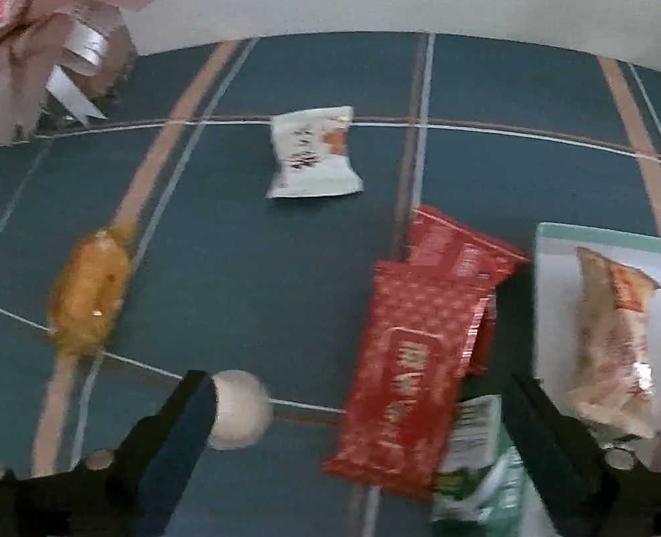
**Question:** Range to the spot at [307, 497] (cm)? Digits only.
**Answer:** 19.6

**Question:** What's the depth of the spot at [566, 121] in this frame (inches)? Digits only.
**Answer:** 11.5

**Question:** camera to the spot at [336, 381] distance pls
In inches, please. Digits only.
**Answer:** 8.8

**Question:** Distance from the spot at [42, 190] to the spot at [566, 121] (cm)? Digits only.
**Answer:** 52.1

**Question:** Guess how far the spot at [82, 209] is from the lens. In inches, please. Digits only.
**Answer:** 12.9

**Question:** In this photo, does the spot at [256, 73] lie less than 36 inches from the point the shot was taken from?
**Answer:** Yes.

